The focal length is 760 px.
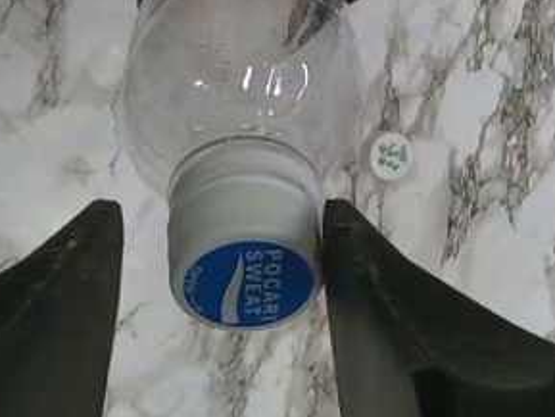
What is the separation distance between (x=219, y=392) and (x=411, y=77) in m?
0.220

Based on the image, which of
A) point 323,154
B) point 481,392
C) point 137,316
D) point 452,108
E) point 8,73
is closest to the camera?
point 481,392

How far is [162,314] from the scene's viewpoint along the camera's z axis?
1.413 feet

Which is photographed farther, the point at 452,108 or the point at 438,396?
the point at 452,108

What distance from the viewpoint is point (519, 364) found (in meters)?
0.074

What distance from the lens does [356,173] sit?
18.07 inches

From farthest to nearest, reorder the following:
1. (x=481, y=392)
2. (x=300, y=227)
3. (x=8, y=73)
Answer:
(x=8, y=73) > (x=300, y=227) > (x=481, y=392)

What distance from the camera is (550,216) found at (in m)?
0.516

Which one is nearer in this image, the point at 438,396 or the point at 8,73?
the point at 438,396

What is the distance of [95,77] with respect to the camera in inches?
15.60

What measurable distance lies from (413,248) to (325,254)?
355mm

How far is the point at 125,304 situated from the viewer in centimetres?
42.3

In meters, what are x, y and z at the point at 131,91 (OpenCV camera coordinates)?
(-0.033, -0.027, 0.170)

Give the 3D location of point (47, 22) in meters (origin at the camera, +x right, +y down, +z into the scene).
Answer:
(-0.121, -0.097, 0.383)

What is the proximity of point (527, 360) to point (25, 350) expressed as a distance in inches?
2.12

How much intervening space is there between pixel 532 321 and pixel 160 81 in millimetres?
424

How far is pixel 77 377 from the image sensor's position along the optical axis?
0.112 metres

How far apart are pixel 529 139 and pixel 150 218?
0.255 m

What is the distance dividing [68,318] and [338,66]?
0.081 metres

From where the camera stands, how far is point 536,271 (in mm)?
519

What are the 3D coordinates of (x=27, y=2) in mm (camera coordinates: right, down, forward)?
(-130, -106, 378)

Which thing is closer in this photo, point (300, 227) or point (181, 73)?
point (300, 227)

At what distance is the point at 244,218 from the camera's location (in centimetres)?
13.3
